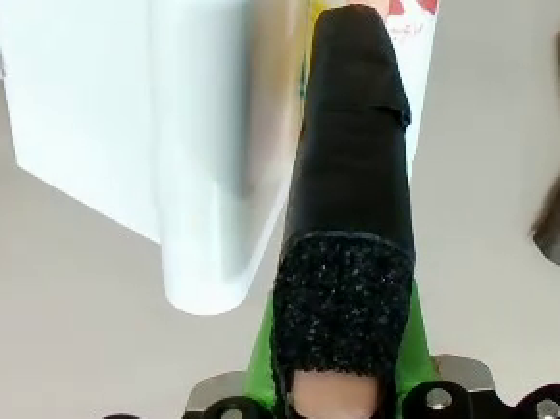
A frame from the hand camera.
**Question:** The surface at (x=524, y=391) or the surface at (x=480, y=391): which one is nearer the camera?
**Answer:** The surface at (x=480, y=391)

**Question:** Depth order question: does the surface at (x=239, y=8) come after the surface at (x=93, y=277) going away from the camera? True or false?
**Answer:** False

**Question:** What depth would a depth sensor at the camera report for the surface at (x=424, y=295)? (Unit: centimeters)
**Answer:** 39.1 cm

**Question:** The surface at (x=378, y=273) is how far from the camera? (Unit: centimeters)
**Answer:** 10.0 cm

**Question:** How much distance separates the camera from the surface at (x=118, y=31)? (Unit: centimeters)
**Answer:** 18.5 cm

